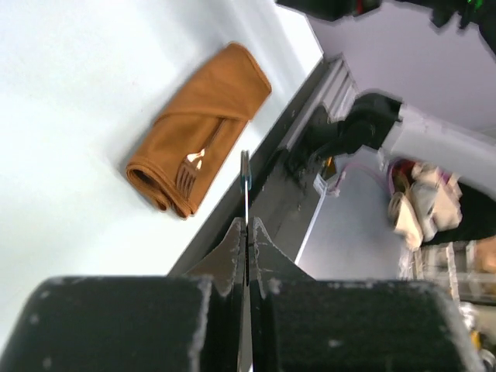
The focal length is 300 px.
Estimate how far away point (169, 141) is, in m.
0.307
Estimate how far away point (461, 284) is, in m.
3.476
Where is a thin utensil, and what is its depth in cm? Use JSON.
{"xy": [186, 175], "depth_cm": 32.3}
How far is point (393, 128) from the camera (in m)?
0.428
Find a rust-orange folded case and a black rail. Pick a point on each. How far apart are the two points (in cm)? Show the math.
Rust-orange folded case: at (203, 124), depth ≈ 35.1 cm
Black rail: at (279, 155), depth ≈ 47.4 cm
Difference in the image plane ≈ 10.2 cm
Depth difference = 47.4 − 35.1 = 12.3 cm
Total distance = √(difference in the image plane² + depth difference²) = √(10.2² + 12.3²) = 16.0 cm
